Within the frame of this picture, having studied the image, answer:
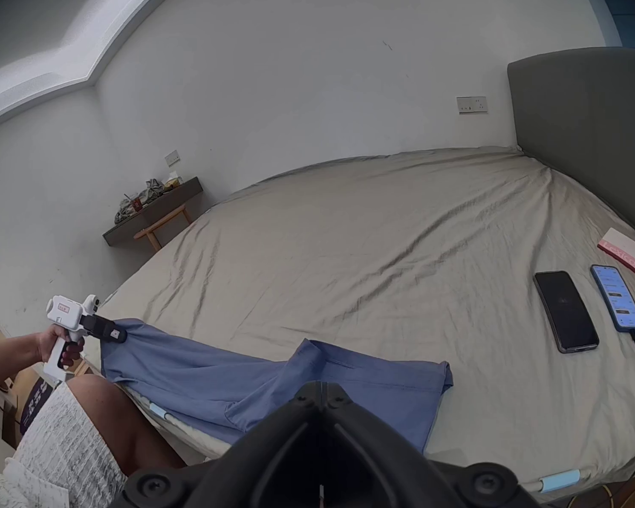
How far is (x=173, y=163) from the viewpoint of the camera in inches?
69.76

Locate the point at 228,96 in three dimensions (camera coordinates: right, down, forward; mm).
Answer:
(-589, -1081, 1367)

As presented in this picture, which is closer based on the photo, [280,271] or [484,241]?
[484,241]

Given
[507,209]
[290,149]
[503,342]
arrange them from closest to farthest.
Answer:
[503,342] → [507,209] → [290,149]

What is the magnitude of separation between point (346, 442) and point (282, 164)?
1.67 meters

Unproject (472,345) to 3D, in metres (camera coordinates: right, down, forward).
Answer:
(0.204, 0.114, 0.259)

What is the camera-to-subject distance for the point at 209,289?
58.8 cm

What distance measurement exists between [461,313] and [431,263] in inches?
5.21

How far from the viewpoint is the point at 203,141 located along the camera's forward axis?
5.270ft

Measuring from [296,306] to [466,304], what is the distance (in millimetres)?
289

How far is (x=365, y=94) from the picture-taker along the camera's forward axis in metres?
1.18

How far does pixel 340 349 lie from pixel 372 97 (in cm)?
137.4

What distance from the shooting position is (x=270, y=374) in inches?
11.90

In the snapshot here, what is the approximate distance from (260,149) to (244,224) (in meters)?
0.84

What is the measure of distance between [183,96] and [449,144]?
6.044 feet

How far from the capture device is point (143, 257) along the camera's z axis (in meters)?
2.10

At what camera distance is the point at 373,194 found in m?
0.80

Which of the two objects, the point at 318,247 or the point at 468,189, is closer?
the point at 318,247

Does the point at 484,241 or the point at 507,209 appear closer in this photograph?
the point at 484,241

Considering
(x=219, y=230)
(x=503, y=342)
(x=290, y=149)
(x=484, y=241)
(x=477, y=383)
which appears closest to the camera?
(x=477, y=383)

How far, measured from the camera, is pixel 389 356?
0.950 feet

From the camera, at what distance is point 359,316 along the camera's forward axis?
36.5 cm

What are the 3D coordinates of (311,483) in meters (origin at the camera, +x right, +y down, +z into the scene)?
(-0.003, 0.091, 0.067)
